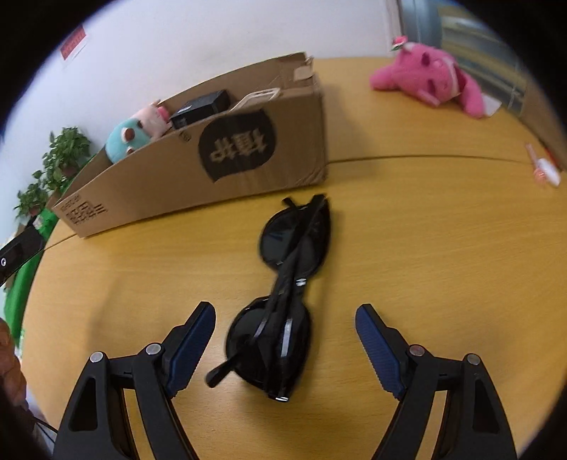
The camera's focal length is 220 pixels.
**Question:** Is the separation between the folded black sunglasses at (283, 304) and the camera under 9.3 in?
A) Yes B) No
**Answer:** A

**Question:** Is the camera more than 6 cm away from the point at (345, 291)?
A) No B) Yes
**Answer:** B

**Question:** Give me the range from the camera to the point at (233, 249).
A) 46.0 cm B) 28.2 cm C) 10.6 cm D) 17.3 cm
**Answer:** D

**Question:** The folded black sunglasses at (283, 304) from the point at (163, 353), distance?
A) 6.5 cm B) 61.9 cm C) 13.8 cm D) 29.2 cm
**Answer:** A

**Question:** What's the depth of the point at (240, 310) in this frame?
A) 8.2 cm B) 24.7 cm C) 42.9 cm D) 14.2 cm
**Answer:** D

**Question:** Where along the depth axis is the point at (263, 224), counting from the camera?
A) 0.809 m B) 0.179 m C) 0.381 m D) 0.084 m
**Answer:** B

